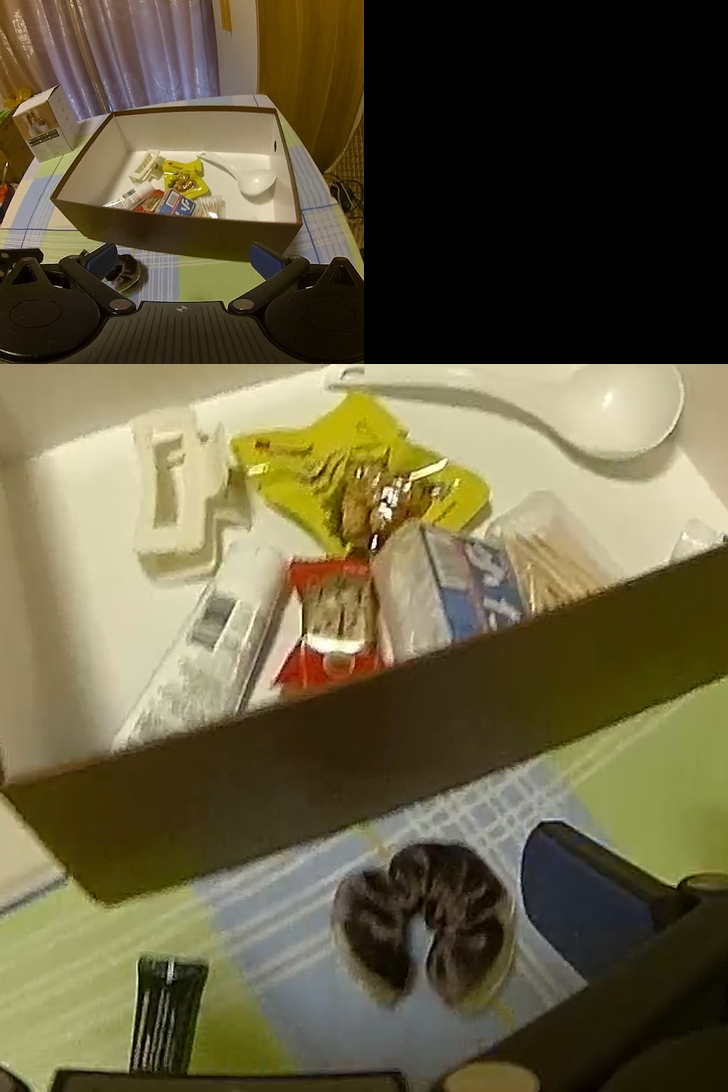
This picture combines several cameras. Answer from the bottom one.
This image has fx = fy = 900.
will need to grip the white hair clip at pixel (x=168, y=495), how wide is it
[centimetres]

Around 4 cm

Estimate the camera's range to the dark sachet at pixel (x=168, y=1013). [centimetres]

Around 29 cm

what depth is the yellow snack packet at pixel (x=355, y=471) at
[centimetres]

Around 41 cm

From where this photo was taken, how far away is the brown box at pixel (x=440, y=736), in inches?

Around 11 in

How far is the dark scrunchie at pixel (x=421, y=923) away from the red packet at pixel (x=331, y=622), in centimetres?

Around 12 cm

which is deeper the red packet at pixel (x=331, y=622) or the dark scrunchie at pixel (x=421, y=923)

The red packet

